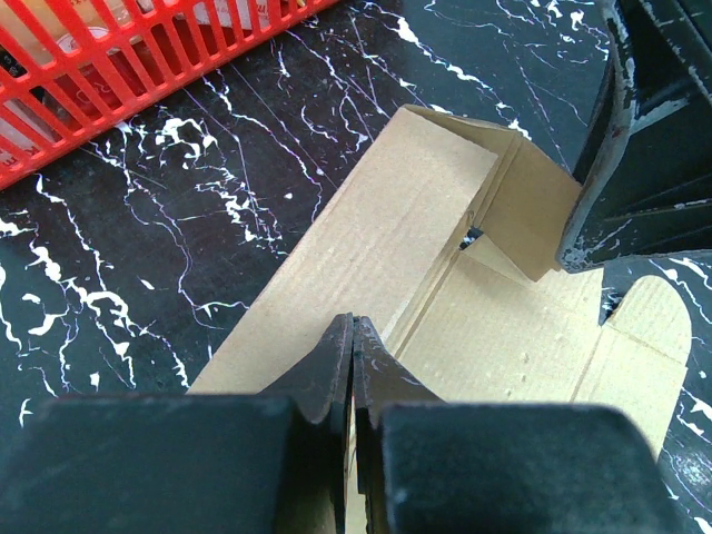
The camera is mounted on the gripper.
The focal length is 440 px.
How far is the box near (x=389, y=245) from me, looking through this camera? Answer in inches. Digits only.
6.5

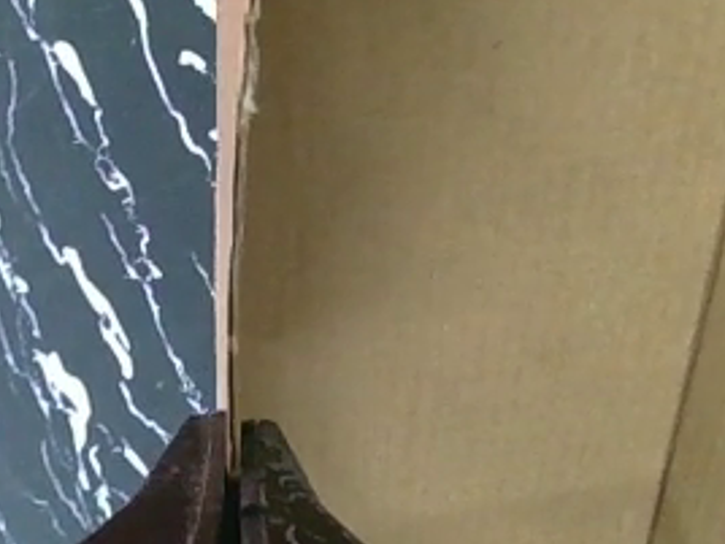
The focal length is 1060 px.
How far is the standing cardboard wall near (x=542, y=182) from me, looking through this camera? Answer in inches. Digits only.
6.9

